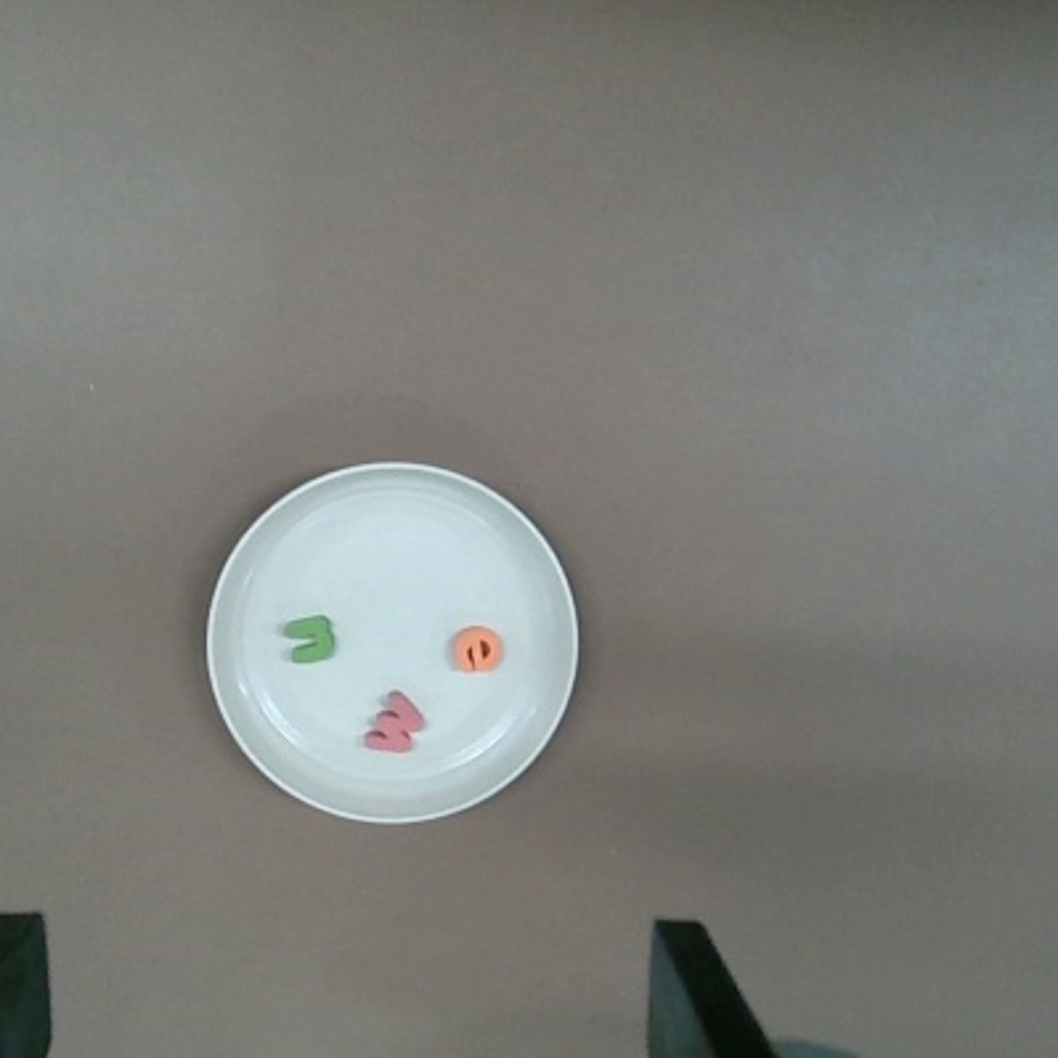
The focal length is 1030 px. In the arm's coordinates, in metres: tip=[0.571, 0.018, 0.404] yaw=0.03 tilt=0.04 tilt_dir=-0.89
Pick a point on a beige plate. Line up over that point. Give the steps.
Beige plate: at (266, 727)
Spot straight below the gripper: (382, 571)
Offset right in the image ≈ -0.066 m
Offset up in the image ≈ -0.087 m
Image right, in the arm's axes = (cos(yaw), sin(yaw)) = (cos(0.03), sin(0.03)) = (1.000, 0.030)
Image up, in the arm's axes = (-sin(yaw), cos(yaw)) = (-0.030, 1.000)
Move = offset right × image right + offset up × image up = -0.066 × (1.000, 0.030) + (-0.087) × (-0.030, 1.000) = (-0.063, -0.089) m
New position = tip + move = (0.571, 0.018) + (-0.063, -0.089) = (0.508, -0.071) m
Length of the move = √((-0.063)² + (-0.089)²) = 0.109 m
Lined up to begin with (within 0.02 m)? 0.109 ≥ 0.02, so no
